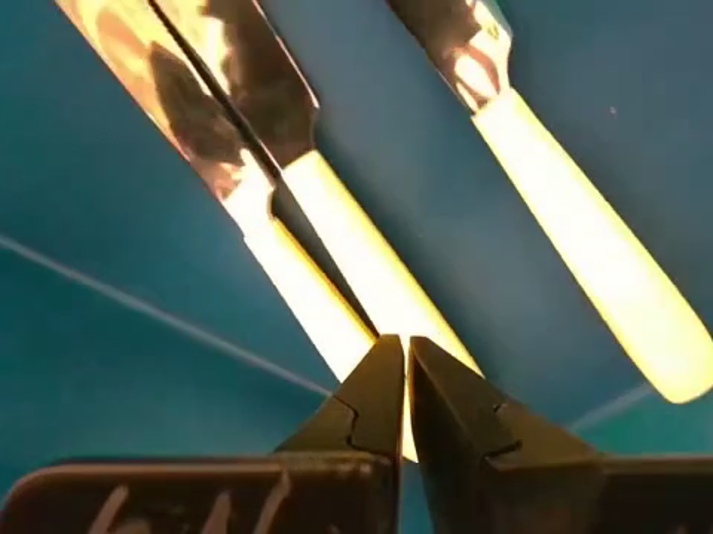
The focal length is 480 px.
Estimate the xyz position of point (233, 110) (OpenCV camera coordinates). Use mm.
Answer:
(-28, -36, 110)

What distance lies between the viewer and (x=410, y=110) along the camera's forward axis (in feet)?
0.345

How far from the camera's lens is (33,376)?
0.141 meters

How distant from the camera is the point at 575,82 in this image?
99 mm

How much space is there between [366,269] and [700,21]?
3.38 inches

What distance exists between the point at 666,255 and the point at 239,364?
0.132 m

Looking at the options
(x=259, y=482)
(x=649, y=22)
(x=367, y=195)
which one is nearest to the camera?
(x=259, y=482)

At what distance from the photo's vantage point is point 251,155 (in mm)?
116

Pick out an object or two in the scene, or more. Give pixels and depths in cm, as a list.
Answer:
- pale yellow knives [372, 282]: 12.6 cm

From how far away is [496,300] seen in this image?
0.447 ft

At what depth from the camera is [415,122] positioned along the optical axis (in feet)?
0.350

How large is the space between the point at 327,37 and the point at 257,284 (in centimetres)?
7.4

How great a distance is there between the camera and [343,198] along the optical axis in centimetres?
11.8

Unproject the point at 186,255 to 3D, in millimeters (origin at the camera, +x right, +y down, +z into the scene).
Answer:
(-50, -3, 141)

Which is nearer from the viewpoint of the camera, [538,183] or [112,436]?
[538,183]

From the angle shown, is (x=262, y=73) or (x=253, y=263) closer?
(x=262, y=73)

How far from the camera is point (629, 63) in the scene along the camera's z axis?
9.6cm
